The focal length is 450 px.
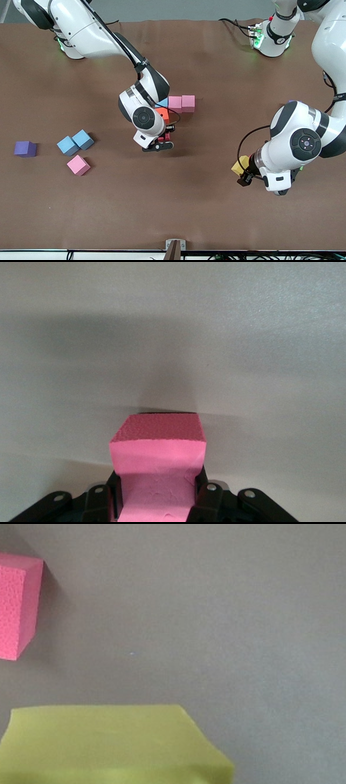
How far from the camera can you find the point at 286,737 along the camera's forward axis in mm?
395

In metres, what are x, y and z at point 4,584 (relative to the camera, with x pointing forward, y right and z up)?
(0.271, -0.105, 0.043)

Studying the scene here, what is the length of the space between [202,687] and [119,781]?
0.261 m

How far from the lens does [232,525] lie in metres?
0.336

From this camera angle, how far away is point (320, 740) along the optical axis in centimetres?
39.9

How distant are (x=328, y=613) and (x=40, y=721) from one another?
28.2 cm

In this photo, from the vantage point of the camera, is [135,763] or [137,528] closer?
[135,763]

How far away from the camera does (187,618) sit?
0.354 meters

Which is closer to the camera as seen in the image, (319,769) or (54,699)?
(54,699)

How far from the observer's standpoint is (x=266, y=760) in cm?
40.0

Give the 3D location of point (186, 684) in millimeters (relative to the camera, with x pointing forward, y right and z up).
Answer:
(371, 10, -24)

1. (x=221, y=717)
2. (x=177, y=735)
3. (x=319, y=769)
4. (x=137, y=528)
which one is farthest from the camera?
(x=319, y=769)

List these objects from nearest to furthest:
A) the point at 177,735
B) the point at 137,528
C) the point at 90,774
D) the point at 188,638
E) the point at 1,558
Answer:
the point at 90,774 < the point at 177,735 < the point at 1,558 < the point at 137,528 < the point at 188,638

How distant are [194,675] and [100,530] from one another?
0.136 meters

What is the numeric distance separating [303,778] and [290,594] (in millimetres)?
163

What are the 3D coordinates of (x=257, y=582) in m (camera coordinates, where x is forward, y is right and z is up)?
(0.351, 0.064, 0.056)

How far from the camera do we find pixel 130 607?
0.346 m

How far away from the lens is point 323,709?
39.0cm

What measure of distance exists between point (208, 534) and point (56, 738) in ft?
0.795

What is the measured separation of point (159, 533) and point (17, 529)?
10.5 centimetres

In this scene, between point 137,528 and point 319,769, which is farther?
point 319,769

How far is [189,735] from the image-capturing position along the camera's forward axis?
0.140 meters

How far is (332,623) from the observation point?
368 mm
